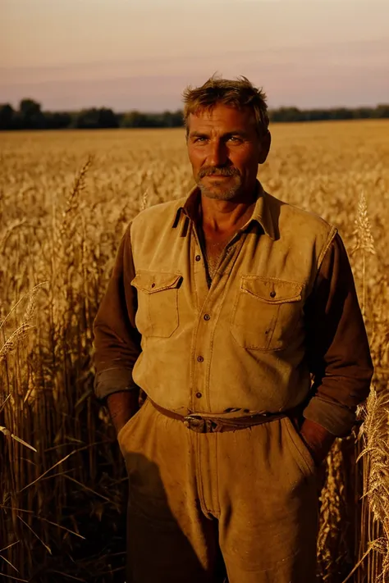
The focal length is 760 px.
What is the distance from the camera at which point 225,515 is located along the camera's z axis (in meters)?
2.82

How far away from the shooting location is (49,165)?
2344cm

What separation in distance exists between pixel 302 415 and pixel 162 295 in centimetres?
73

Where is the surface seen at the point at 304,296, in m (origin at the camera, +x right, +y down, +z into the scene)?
(0.41, 0.02, 2.80)

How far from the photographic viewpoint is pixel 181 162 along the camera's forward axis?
24.5 m

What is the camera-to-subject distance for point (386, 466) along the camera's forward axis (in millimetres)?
2857

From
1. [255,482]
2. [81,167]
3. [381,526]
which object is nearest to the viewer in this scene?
[255,482]

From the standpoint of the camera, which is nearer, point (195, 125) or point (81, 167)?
point (195, 125)

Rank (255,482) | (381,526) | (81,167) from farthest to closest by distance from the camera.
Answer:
(81,167), (381,526), (255,482)

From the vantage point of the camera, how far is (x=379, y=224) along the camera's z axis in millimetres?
8000

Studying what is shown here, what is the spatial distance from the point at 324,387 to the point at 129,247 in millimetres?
966

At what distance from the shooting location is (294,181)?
39.6 feet

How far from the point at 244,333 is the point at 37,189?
852cm

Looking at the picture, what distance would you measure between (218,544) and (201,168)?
1475 mm

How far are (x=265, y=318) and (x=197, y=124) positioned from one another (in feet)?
2.53

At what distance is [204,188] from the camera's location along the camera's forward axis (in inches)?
110

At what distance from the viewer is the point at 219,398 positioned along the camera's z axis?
2.73 meters

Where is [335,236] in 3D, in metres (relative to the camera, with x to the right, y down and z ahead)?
(0.53, -0.21, 2.86)

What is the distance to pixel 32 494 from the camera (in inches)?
149

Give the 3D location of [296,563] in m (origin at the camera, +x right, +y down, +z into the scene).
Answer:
(0.39, 1.03, 2.86)

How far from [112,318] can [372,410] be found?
3.67ft

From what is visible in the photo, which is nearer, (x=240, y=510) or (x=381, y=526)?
(x=240, y=510)
